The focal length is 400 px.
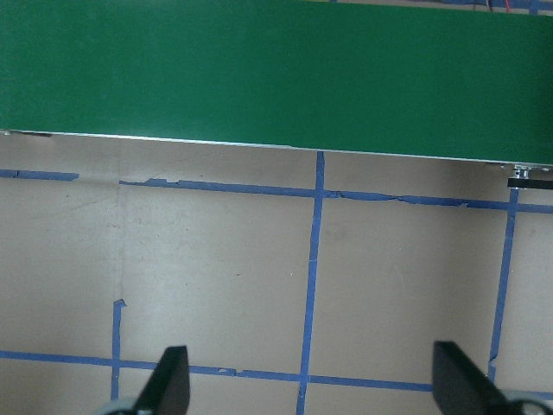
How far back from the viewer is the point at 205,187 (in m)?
0.506

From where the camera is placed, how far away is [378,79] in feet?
1.356

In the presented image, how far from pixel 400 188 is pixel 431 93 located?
0.128 m

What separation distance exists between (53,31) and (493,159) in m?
0.480

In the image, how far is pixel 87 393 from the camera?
53.8cm

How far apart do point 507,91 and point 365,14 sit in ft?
0.548

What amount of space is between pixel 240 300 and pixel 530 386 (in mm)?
394

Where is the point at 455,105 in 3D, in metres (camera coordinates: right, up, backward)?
(0.182, 0.105, -0.413)

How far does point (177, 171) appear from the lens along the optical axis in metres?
0.506

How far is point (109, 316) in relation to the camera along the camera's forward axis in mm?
526

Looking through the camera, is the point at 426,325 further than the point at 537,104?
Yes

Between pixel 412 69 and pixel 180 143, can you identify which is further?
pixel 180 143

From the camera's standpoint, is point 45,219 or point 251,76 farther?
point 45,219

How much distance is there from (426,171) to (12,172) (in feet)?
1.728

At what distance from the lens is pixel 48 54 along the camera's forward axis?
0.419 meters

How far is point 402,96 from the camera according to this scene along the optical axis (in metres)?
0.414

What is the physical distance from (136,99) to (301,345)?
1.177 feet

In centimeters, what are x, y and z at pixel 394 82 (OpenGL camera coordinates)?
(11.8, 12.9, -41.3)

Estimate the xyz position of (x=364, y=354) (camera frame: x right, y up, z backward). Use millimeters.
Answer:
(110, -193, -520)

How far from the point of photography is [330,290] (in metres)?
0.514

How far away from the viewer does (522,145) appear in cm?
41.3
